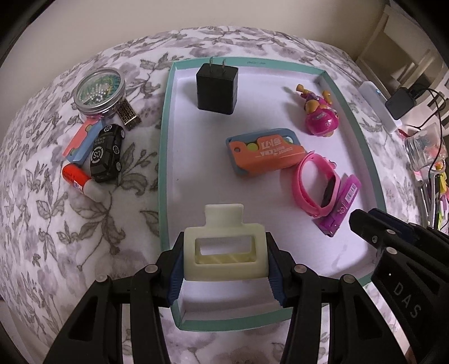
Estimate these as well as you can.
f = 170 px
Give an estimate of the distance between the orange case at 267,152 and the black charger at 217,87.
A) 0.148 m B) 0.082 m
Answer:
B
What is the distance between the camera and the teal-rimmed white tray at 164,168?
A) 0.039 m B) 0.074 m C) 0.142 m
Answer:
C
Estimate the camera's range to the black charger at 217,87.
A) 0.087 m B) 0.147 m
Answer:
B
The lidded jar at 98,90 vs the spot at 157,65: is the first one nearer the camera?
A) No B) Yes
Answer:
B
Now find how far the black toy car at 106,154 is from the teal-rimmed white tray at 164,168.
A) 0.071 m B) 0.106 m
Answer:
A
